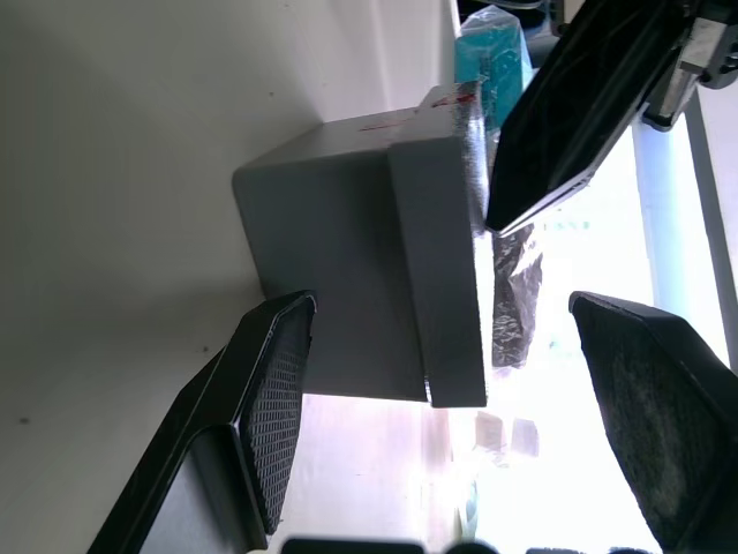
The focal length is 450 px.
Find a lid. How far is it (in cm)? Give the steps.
Pixel: (595, 80)
Endpoints: (534, 78), (618, 137)
Apparent span = sqrt((618 - 534)^2 + (137 - 78)^2) = 103 px
Physical span ≈ 2.6 cm
Distance from the camera = focal length * physical span / apparent span = 450 * 2.6 / 103 = 11.4 cm
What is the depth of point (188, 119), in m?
0.093
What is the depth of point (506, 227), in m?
0.121
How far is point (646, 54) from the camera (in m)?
0.112
